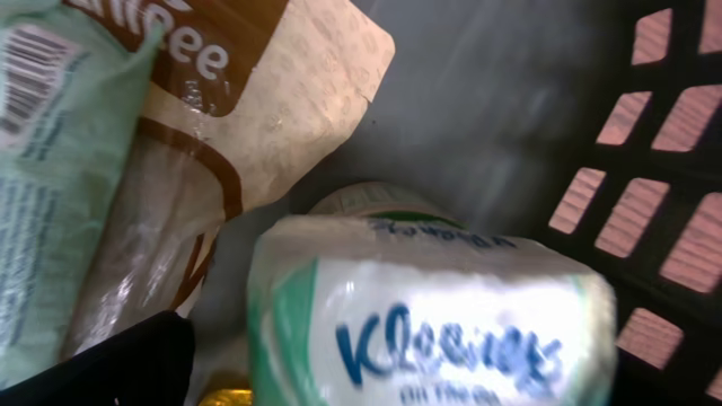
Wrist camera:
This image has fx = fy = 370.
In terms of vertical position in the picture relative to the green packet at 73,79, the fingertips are further down.
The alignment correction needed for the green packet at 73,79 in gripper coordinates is 66 mm to the left and 61 mm up.
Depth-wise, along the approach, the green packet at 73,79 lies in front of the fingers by 18 mm.
